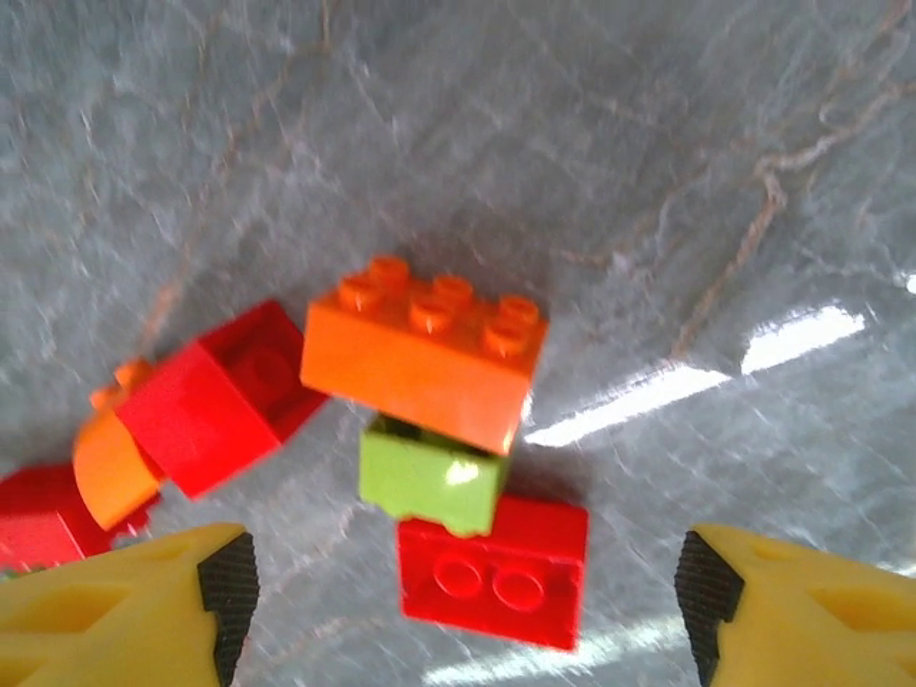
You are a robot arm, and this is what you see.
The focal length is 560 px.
Scanning the photo from top to bottom, do you reach the oblong orange brick at [424, 351] before the small lime block at [430, 480]?
Answer: yes
If paint floods the photo upward from the bottom, does the small lime block at [430, 480] stay clear of it longer than the oblong orange brick at [424, 351]?
Answer: no
